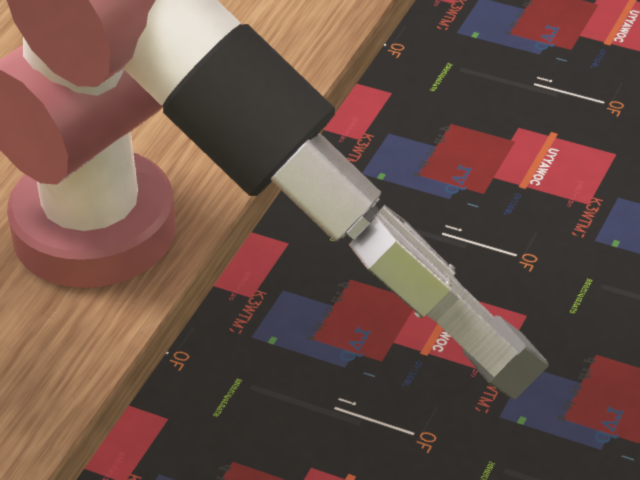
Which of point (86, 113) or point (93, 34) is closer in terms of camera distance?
point (93, 34)

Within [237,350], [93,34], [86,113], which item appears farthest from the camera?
[237,350]

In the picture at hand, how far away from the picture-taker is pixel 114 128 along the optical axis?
4.552 ft

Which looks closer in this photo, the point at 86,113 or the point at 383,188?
the point at 86,113

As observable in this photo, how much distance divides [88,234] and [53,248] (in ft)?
0.085

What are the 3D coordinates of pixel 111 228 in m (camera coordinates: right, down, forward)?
(-0.142, -0.008, 1.449)

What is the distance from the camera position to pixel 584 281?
251.7 cm

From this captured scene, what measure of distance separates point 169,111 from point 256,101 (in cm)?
5.5

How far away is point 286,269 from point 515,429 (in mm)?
367

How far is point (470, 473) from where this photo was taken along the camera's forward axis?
2310 mm

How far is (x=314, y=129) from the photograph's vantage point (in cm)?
120.6

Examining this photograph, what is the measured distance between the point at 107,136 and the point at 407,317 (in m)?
1.135

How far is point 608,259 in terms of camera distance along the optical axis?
100.10 inches

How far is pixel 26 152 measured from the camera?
1.396 metres

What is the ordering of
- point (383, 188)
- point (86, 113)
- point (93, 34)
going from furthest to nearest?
point (383, 188) > point (86, 113) > point (93, 34)

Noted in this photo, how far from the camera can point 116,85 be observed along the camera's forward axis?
4.516 feet

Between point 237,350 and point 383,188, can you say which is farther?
point 383,188

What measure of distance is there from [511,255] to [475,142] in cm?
21.0

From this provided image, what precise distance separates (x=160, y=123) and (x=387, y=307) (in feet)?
3.122

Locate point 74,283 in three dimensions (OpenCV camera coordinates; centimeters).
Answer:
(-16.8, 3.0, 145.1)

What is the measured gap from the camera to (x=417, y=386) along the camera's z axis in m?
2.405

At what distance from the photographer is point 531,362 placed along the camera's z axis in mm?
1227

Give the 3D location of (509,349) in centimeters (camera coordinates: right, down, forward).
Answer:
(10.8, 6.2, 120.7)
